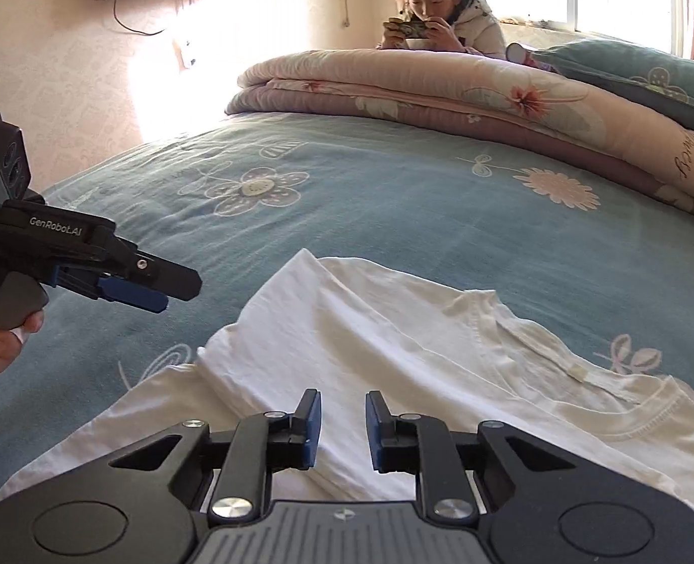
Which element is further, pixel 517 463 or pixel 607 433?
pixel 607 433

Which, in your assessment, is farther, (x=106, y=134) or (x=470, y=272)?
(x=106, y=134)

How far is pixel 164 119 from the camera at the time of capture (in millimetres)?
1515

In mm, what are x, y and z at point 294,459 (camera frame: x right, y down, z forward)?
(-13, 45, 88)

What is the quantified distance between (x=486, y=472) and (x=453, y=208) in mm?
413

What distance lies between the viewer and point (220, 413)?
230 mm

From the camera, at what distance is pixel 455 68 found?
69.6 centimetres

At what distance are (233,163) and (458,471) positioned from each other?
687 millimetres

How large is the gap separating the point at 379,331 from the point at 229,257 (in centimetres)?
19.2

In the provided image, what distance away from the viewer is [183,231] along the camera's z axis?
457 millimetres

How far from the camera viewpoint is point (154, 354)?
0.912 ft

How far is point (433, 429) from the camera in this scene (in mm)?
86

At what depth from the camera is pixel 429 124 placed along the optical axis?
2.635 feet

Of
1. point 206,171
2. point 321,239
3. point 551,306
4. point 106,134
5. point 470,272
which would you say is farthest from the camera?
point 106,134

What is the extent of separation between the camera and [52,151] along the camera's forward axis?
3.780 feet

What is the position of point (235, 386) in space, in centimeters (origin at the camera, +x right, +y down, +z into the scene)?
(-7.6, 7.0, 24.0)

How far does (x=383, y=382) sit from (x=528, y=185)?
17.00 inches

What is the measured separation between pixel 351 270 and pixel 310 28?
2212mm

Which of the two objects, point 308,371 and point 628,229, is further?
point 628,229

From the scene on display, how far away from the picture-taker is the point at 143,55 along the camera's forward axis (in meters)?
1.290

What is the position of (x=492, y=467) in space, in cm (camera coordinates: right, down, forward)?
(3.2, 4.0, 7.1)

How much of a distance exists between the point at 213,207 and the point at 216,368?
328 millimetres

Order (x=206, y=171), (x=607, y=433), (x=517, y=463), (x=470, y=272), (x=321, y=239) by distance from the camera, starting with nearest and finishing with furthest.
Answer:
(x=517, y=463) → (x=607, y=433) → (x=470, y=272) → (x=321, y=239) → (x=206, y=171)
